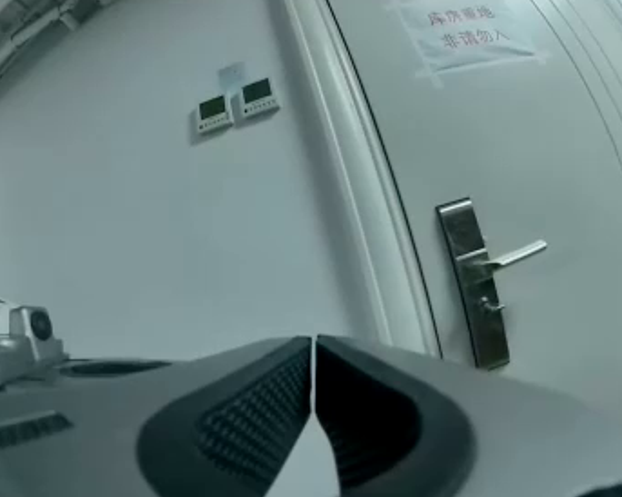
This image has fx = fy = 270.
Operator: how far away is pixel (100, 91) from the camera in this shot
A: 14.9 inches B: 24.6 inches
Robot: B: 24.6 inches
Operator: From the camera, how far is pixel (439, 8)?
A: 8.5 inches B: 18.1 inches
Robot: B: 18.1 inches
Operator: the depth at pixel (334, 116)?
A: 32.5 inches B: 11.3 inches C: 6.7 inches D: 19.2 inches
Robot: D: 19.2 inches
